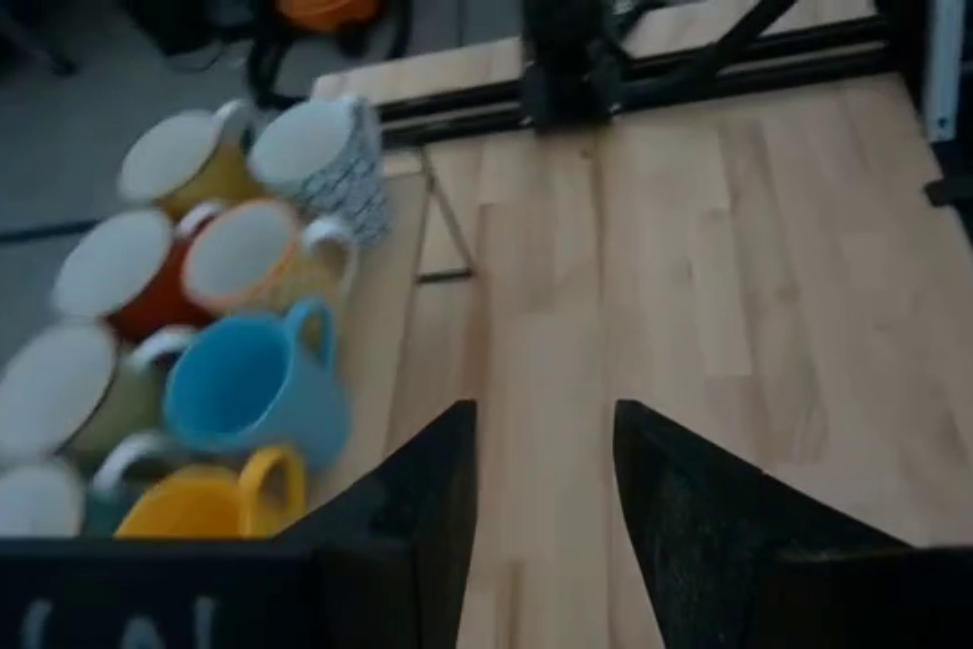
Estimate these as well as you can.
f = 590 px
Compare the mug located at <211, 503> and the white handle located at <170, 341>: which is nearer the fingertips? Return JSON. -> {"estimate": "mug"}
